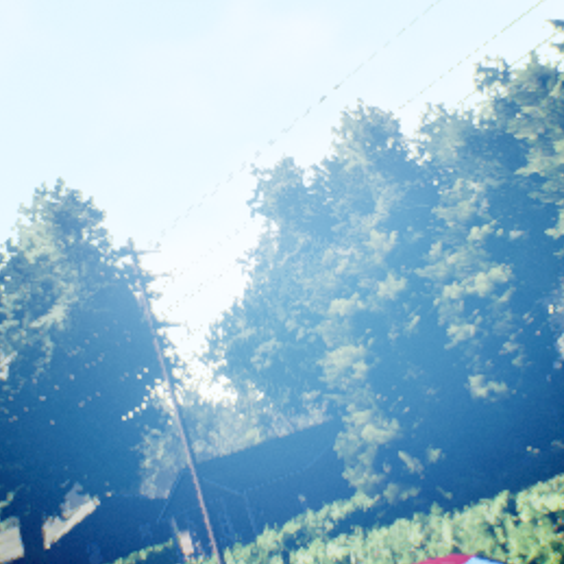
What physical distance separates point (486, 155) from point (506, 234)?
9.63m

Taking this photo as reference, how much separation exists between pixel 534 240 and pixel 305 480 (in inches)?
1499

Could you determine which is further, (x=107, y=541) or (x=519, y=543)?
(x=107, y=541)

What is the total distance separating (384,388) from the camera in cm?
3175

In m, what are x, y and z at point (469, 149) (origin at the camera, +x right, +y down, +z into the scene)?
(18.15, -13.21, 67.63)

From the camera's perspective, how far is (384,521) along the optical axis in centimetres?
3181

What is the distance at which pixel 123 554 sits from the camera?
59.2m

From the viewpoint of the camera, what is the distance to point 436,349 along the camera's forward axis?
111 feet

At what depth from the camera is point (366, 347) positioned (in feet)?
104

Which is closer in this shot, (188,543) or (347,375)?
(347,375)

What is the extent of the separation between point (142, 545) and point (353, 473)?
35408 mm

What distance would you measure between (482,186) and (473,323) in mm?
30536

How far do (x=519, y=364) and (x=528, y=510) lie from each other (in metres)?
28.3

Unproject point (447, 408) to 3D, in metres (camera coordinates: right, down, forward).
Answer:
(7.71, 5.75, 33.92)

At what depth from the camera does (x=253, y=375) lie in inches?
2353

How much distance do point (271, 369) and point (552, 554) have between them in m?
40.3

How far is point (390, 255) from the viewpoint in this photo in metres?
36.5

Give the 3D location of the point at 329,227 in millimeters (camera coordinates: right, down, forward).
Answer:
(3660, -4486, 54637)

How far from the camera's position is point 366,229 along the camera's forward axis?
36.5 m

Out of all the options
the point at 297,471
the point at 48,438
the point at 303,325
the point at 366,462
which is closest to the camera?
the point at 366,462

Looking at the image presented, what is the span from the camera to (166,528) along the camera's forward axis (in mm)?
62742

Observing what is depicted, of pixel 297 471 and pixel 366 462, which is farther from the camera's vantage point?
pixel 297 471

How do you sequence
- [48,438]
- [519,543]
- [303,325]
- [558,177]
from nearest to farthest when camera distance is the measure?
[519,543]
[48,438]
[558,177]
[303,325]
